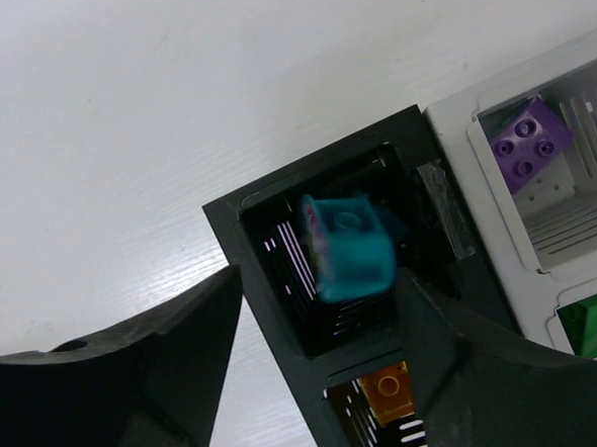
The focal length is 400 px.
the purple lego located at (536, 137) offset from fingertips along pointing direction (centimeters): 10.6
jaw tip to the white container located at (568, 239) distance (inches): 5.1
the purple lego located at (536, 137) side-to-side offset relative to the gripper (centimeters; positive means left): -12.3
